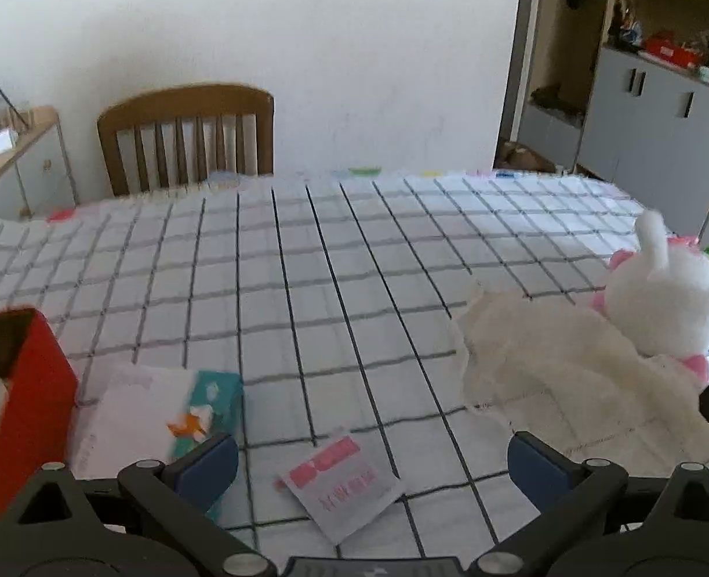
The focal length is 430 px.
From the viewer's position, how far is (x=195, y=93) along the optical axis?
89.2 cm

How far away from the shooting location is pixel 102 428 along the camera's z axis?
0.198 meters

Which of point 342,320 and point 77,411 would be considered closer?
point 77,411

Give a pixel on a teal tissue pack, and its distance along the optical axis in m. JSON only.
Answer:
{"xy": [204, 411], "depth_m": 0.215}

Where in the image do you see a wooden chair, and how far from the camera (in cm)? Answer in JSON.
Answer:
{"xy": [188, 103], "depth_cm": 90.3}

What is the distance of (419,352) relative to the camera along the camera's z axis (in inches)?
11.18

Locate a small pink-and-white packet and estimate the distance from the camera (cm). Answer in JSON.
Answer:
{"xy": [344, 486], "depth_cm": 19.6}

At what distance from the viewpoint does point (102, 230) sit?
408mm

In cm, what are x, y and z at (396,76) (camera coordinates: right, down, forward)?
(11.0, -58.8, 110.0)

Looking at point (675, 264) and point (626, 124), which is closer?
point (675, 264)

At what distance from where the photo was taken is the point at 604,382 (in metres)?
0.227

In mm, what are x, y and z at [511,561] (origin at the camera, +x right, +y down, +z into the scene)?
(24, 41, 54)

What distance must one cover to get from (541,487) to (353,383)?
0.170 m

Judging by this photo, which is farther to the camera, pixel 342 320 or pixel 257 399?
pixel 342 320

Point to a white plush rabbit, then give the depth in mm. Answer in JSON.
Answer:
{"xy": [662, 300], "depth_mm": 247}

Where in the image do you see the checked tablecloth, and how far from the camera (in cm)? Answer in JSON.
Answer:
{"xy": [320, 271], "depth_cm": 35.4}

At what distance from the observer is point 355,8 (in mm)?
955

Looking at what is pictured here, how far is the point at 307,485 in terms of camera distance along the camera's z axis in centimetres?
19.5

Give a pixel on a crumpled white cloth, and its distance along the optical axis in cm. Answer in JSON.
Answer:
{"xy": [552, 370], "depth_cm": 24.5}

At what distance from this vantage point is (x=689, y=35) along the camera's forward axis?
154.9cm

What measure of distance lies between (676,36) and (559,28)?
0.967 meters

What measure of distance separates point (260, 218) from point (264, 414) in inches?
9.23

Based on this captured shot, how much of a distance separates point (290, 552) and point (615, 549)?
16.3 centimetres
